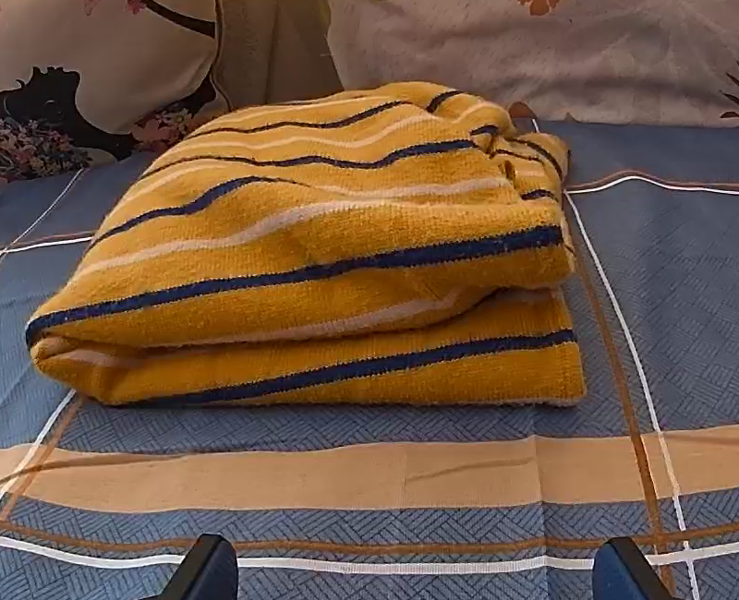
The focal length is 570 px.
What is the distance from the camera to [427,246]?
0.16 metres

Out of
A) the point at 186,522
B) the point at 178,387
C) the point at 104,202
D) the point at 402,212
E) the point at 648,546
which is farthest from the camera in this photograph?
the point at 104,202

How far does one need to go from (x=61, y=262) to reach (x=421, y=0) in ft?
1.01

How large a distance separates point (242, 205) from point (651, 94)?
1.206 feet

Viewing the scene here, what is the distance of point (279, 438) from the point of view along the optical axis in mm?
175

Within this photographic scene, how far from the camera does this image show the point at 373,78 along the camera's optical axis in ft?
1.47

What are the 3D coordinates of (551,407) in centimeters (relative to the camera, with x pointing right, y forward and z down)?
(5.8, 17.1, 3.3)

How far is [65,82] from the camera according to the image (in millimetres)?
394

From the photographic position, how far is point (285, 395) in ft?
0.60

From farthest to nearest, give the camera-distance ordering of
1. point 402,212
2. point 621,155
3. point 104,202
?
point 104,202
point 621,155
point 402,212

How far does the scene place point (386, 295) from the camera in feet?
0.58

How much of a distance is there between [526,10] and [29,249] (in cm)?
39.4

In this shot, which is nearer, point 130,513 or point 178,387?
point 130,513

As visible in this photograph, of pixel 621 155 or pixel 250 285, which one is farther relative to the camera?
pixel 621 155

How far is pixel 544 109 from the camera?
0.43 metres

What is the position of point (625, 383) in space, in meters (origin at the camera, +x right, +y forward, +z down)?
(0.086, 0.176, 0.026)

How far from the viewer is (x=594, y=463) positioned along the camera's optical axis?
150 millimetres

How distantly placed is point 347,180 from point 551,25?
0.27 metres

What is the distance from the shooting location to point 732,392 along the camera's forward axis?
0.539ft

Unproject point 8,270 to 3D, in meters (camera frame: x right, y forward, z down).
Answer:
(-0.247, 0.333, -0.029)

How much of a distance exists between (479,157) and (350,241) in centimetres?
7.1

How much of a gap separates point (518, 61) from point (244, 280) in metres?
0.33

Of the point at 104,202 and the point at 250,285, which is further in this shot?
the point at 104,202
